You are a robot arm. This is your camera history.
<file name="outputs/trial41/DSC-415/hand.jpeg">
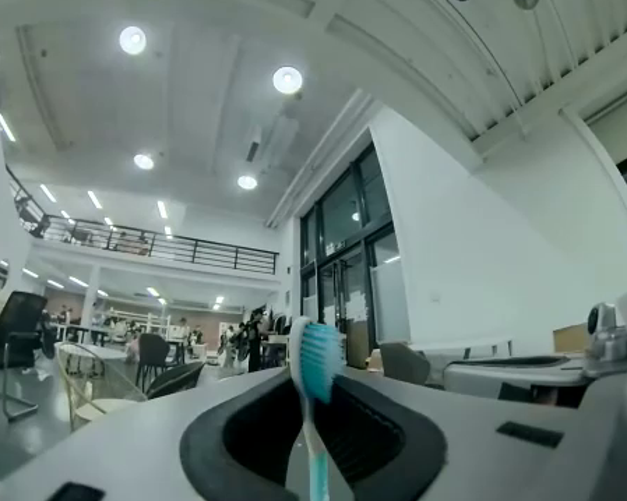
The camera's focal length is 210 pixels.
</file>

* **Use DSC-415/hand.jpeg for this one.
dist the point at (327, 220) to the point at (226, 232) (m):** 2.95
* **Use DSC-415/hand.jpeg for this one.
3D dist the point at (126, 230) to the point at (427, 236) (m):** 6.73
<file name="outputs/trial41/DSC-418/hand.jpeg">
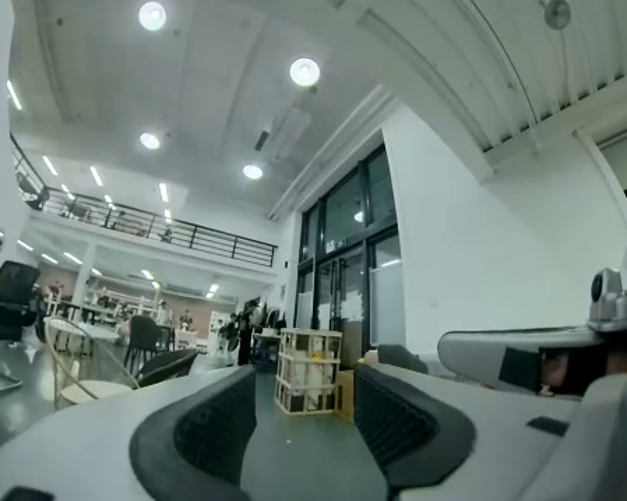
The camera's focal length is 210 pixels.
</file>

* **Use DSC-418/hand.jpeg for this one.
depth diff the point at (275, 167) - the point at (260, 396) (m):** 3.23
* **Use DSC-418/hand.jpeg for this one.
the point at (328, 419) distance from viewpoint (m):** 1.66
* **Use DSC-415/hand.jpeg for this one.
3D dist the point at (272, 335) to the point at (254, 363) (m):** 0.65
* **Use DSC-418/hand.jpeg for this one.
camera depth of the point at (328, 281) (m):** 4.34
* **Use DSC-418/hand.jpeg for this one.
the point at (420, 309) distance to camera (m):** 2.11
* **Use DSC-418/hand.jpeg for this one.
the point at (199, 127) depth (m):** 4.31
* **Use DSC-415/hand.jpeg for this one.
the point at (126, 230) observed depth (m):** 4.53
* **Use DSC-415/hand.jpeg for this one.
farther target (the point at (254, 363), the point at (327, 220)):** point at (327, 220)
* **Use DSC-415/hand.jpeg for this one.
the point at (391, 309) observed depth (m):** 2.90
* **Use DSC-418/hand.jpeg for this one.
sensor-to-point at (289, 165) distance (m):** 5.32
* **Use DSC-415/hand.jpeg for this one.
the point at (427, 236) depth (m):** 2.21
